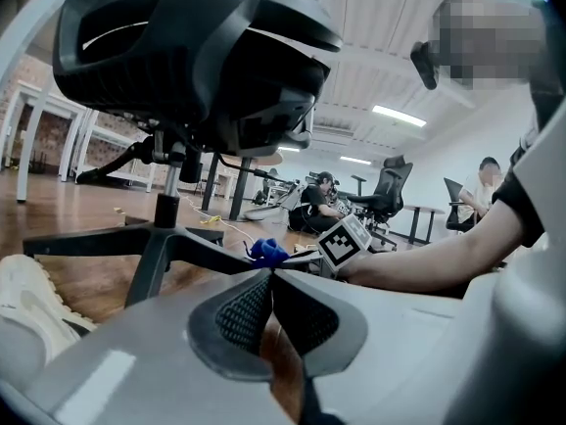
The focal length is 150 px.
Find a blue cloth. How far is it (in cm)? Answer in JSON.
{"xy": [268, 255], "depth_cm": 31.7}
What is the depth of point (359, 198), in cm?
170.9
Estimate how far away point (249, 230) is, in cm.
114.2
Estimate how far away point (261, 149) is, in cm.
42.0
